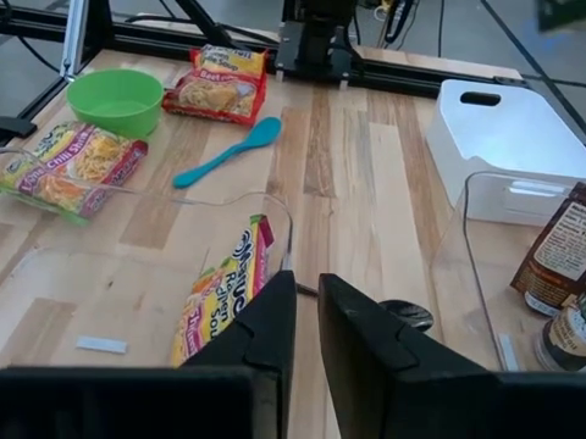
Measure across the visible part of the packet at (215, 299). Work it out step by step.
Physical size ≈ 10.8 cm
Edges: (172, 351), (271, 236)
Size in pixels = √((271 - 172)² + (351 - 236)²) = 152 px
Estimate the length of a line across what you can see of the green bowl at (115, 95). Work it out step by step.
Physical size ≈ 11.9 cm
Edges: (70, 83), (160, 113)
Size in pixels = √((160 - 70)² + (113 - 83)²) = 95 px
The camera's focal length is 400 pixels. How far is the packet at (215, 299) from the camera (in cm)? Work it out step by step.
Depth = focal length × physical size / size in pixels = 400 × 10.8 / 152 = 28.4 cm
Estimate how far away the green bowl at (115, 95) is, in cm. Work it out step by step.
Depth = focal length × physical size / size in pixels = 400 × 11.9 / 95 = 50.1 cm
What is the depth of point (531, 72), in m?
3.05
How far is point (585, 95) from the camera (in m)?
2.87
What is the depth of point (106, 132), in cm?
44.7
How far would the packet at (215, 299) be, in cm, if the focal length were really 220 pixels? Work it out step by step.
Depth = focal length × physical size / size in pixels = 220 × 10.8 / 152 = 15.6 cm
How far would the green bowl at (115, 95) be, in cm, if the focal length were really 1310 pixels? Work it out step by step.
Depth = focal length × physical size / size in pixels = 1310 × 11.9 / 95 = 164.1 cm
